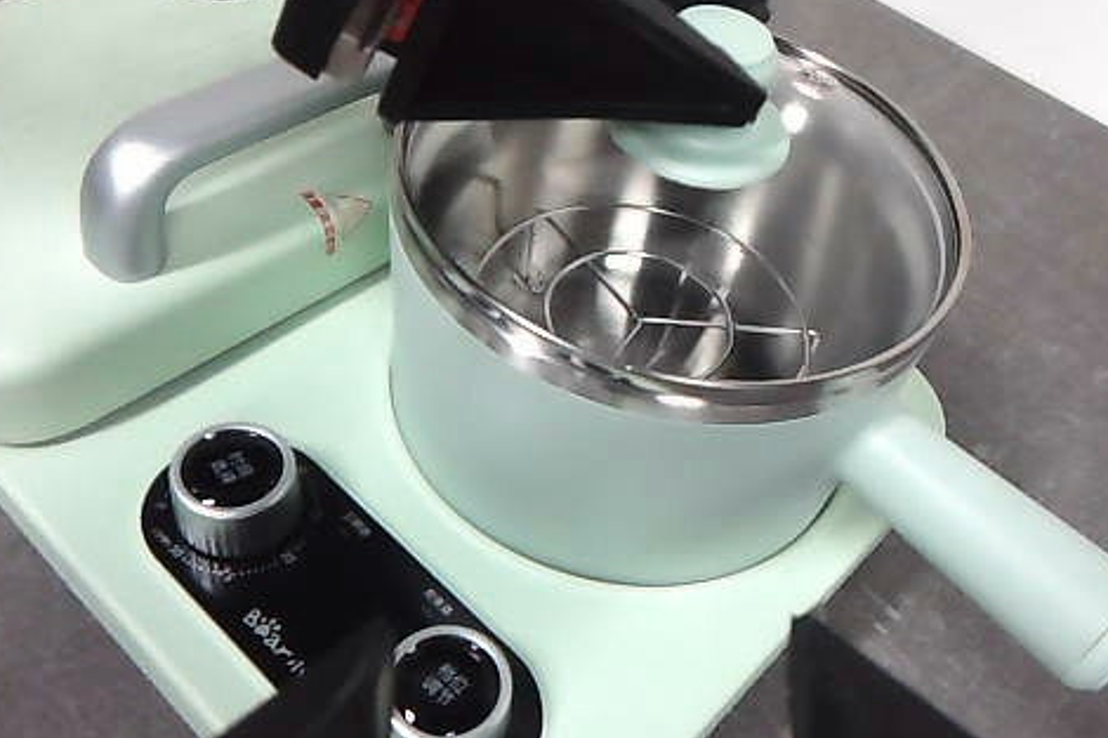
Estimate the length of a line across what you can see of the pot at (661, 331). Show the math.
Physical span ~ 14.0 cm
Edges: (489, 533), (949, 310)
Span in the image = sqrt((949 - 489)**2 + (533 - 310)**2) = 511 px
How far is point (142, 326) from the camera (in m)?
0.304
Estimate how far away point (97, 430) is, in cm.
31.2
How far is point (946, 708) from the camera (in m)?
0.365
